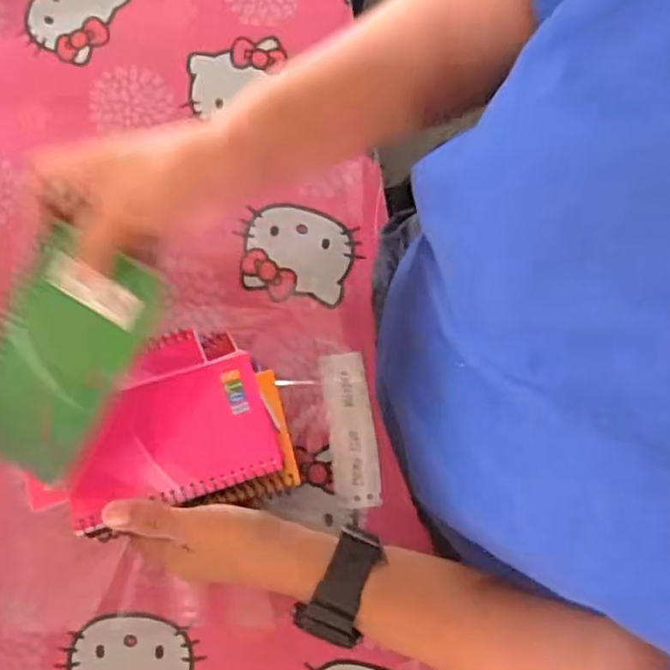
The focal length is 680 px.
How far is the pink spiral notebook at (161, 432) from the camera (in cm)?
42.8
